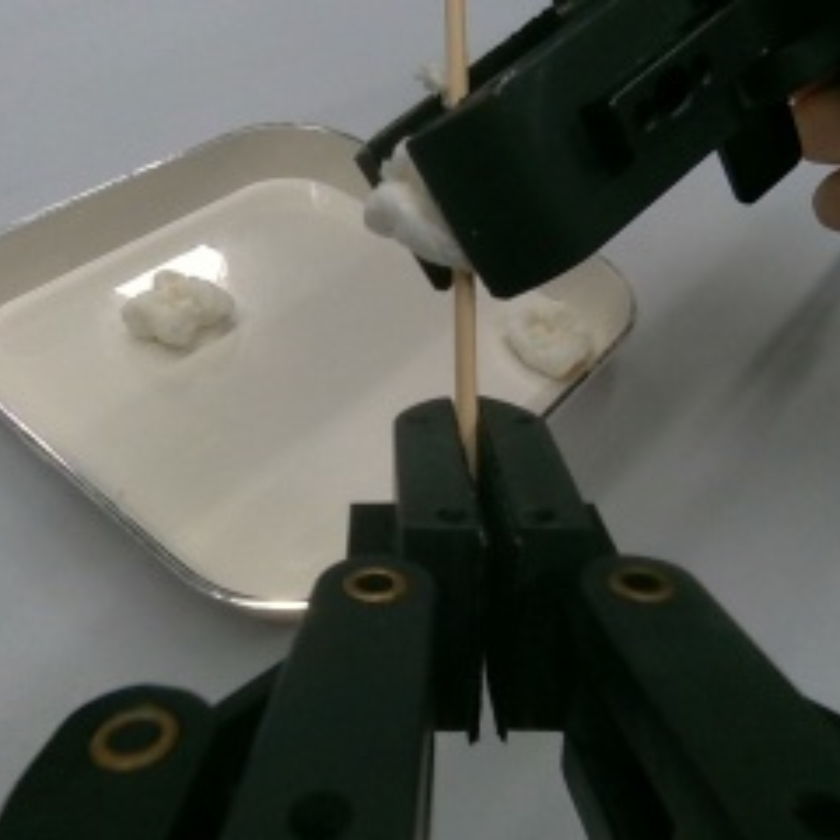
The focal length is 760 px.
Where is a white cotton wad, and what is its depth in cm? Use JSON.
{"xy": [187, 306], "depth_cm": 20.2}
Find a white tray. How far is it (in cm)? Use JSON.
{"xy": [222, 439], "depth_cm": 18.7}
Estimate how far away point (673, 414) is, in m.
0.207
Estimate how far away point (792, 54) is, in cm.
9.7
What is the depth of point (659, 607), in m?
0.066
